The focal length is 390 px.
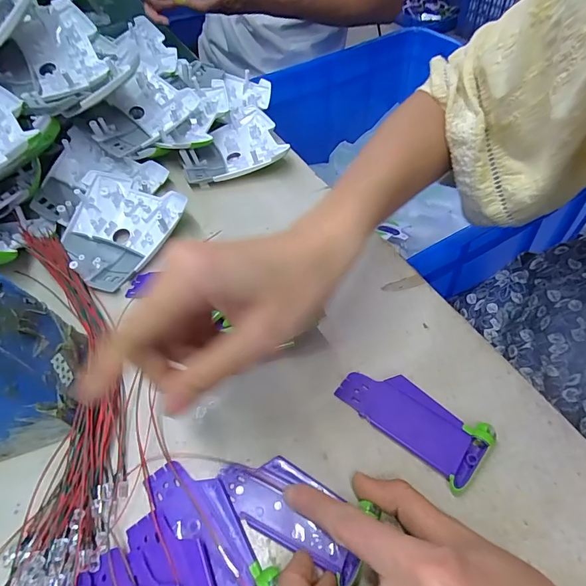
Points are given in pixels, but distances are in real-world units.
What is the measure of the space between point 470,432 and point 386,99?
2.466 feet

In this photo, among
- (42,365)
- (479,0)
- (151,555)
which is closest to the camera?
(151,555)

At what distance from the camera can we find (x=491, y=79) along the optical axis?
264 millimetres

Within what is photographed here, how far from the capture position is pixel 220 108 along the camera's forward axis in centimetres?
42.8

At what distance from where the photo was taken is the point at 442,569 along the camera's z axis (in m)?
0.154

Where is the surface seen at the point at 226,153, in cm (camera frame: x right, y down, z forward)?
(-7.2, -15.1, 42.6)

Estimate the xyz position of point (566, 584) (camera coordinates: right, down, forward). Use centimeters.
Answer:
(13.5, 14.3, 19.3)

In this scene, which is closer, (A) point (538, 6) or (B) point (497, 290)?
(A) point (538, 6)

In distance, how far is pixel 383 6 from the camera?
2.245 feet

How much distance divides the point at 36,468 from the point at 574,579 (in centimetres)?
29.9

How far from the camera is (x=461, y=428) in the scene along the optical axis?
237 mm

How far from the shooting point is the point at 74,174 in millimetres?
386

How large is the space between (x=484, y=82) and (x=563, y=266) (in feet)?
0.658

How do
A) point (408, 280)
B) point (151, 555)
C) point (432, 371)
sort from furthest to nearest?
point (408, 280)
point (432, 371)
point (151, 555)

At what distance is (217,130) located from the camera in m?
0.438

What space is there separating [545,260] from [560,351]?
8.8 cm

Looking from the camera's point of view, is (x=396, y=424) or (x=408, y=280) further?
(x=408, y=280)

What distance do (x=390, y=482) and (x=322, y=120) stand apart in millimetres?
717

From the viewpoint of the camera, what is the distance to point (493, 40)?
0.264m

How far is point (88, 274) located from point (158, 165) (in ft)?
0.483

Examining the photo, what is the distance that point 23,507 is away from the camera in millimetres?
227

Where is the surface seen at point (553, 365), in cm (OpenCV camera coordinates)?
(23.3, 6.5, 35.3)
